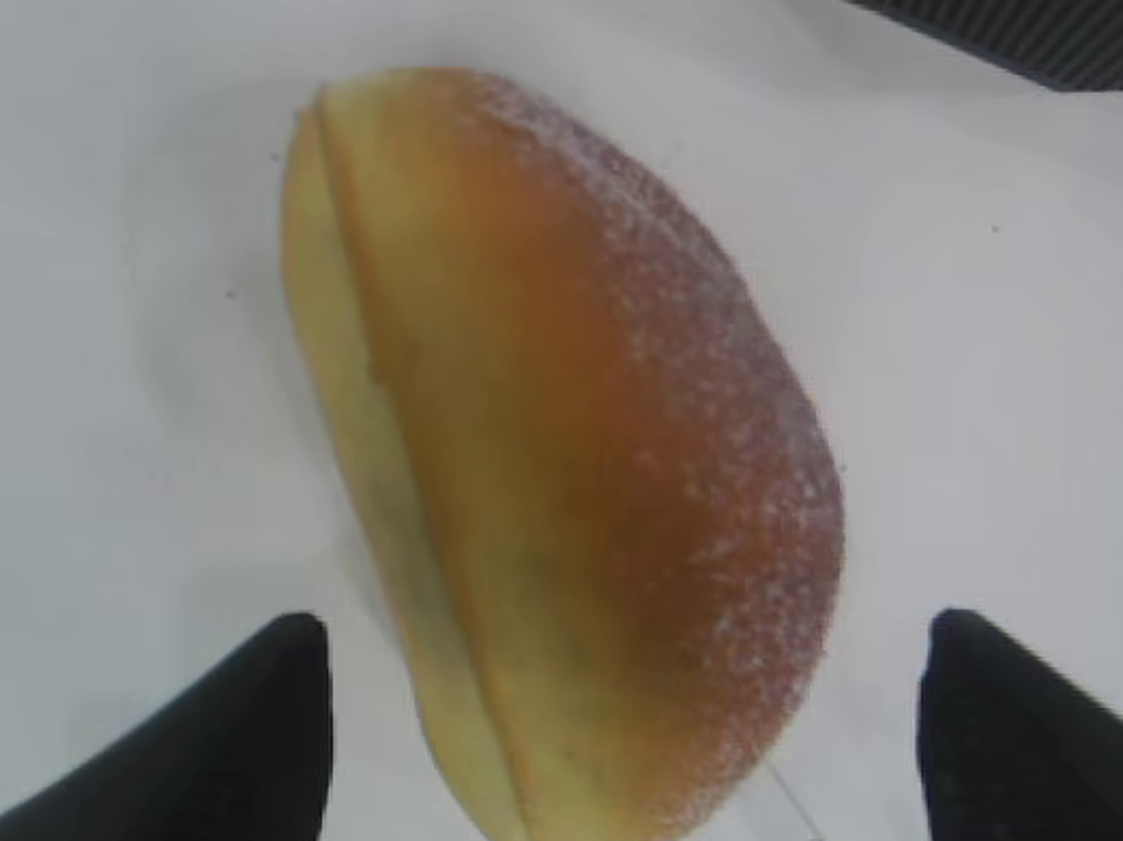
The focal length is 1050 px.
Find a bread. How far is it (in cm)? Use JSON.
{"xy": [580, 449], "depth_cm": 11.4}
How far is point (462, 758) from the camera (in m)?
0.139
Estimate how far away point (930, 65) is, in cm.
18.5
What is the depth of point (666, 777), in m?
0.135
